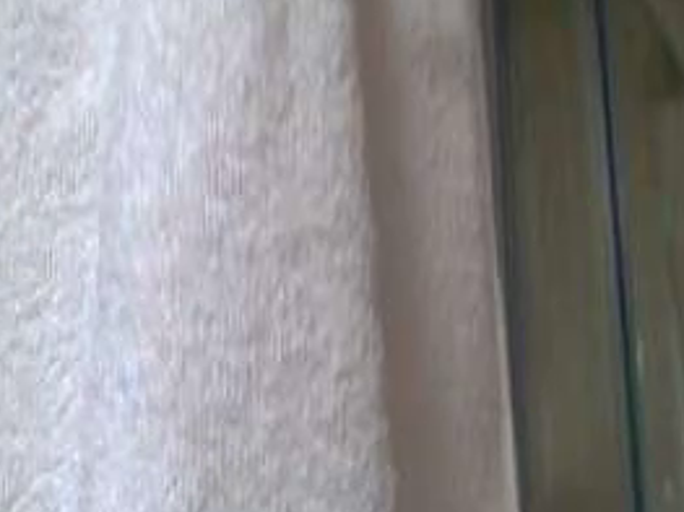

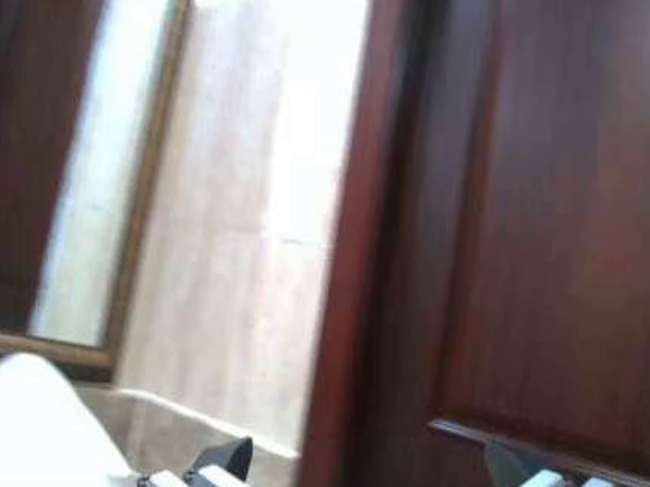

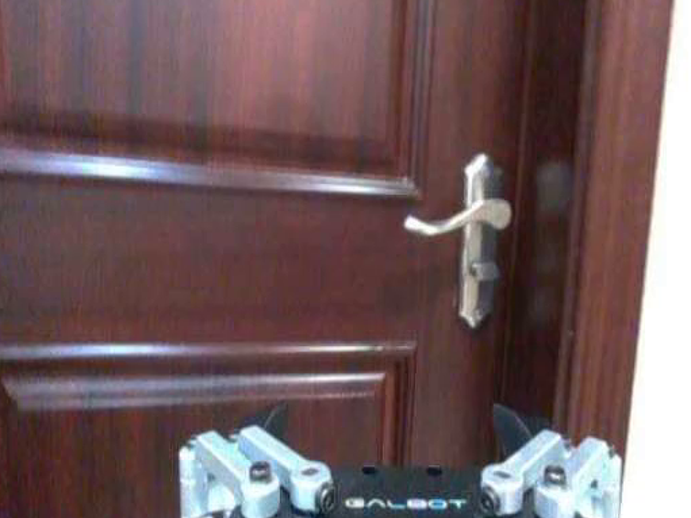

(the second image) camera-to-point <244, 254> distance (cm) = 95.5
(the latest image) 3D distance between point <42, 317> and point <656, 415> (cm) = 60.7
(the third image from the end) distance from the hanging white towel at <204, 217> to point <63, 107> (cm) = 5.9
